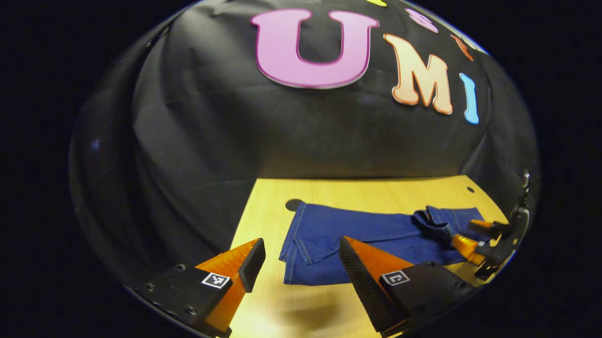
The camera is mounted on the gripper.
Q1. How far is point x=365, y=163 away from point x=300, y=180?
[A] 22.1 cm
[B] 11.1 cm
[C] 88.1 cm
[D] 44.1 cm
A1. A

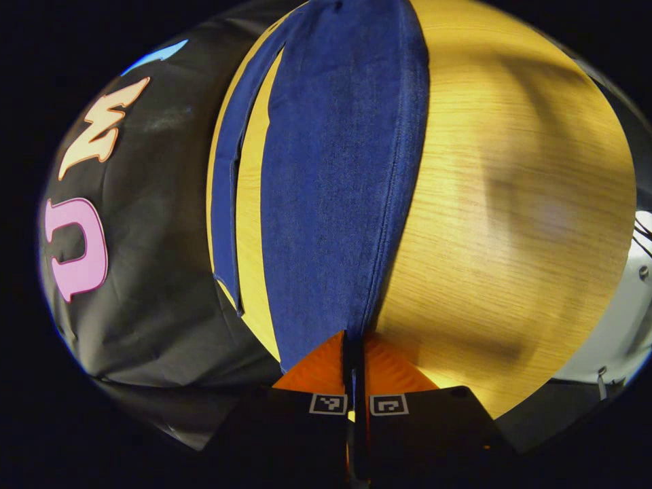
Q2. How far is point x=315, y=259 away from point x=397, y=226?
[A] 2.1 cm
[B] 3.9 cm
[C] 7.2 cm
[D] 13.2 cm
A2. C

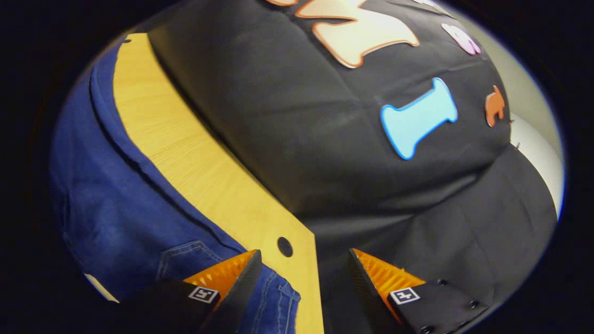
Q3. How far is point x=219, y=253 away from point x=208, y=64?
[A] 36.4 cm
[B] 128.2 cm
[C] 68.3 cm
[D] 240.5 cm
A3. A

